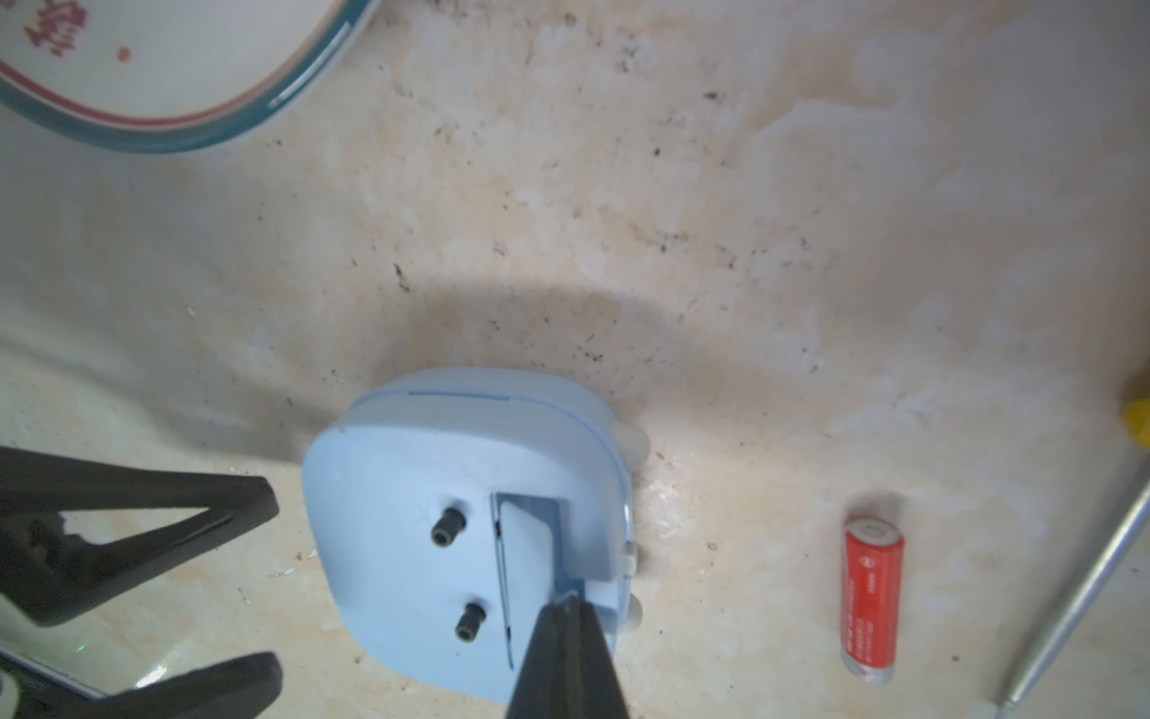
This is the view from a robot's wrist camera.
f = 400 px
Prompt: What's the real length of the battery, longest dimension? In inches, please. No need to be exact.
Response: 2

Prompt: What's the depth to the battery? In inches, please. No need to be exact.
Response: 4

